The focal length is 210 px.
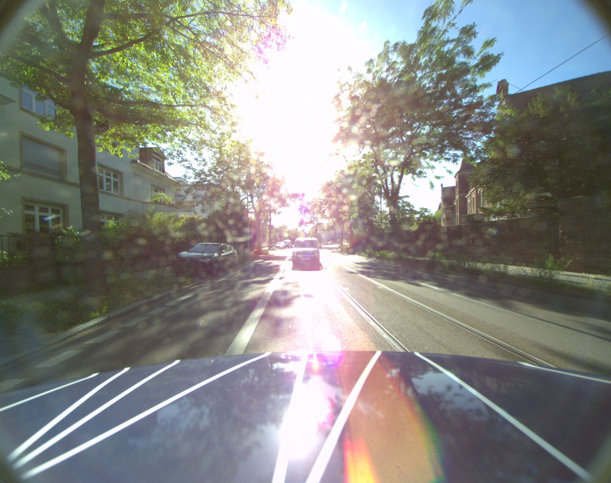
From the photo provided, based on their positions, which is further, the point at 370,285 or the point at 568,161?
the point at 568,161

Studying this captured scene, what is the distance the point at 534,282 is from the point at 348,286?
5.51 metres

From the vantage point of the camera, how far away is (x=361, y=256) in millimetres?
22087

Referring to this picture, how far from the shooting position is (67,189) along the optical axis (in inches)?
490

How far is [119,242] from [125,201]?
8988mm

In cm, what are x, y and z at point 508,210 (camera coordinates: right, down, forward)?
(1539, -251, 1634)

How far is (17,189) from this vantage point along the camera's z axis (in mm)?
10251

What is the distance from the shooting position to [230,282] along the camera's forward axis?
9.44 metres

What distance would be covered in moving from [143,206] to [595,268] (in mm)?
26815

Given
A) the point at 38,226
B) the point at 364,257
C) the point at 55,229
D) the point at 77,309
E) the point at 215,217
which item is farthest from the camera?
the point at 215,217

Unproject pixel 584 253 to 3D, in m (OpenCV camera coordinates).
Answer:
(9.97, 0.35, 7.70)

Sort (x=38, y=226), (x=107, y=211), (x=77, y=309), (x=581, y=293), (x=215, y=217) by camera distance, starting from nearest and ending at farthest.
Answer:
(x=77, y=309) → (x=581, y=293) → (x=38, y=226) → (x=107, y=211) → (x=215, y=217)

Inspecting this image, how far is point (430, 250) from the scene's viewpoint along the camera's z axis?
16742mm

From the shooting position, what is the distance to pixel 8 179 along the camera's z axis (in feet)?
32.3

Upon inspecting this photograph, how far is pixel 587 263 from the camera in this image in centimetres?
766

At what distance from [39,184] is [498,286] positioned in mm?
21208

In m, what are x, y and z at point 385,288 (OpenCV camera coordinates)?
(2.75, 1.54, 7.48)

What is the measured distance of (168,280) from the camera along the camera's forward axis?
8.12 meters

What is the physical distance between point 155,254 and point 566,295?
17266 millimetres

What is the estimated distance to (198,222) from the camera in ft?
73.2

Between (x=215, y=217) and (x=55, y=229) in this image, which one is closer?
(x=55, y=229)

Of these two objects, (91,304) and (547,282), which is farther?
(547,282)

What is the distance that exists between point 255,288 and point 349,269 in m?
6.09
